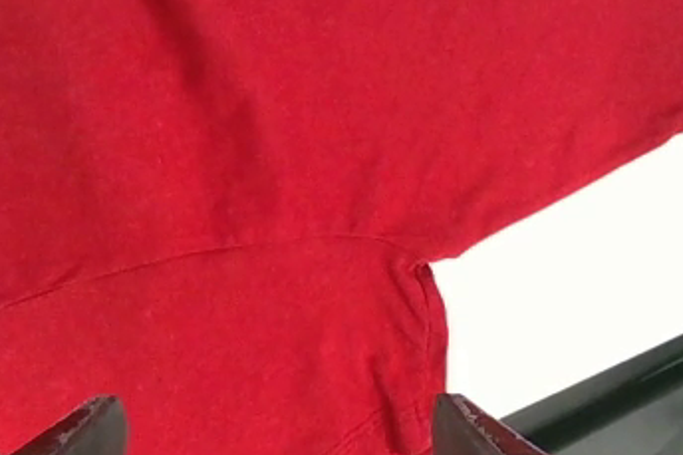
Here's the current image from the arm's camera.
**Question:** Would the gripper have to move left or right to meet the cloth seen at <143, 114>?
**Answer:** Left.

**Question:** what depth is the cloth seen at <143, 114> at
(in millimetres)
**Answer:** 301 mm.

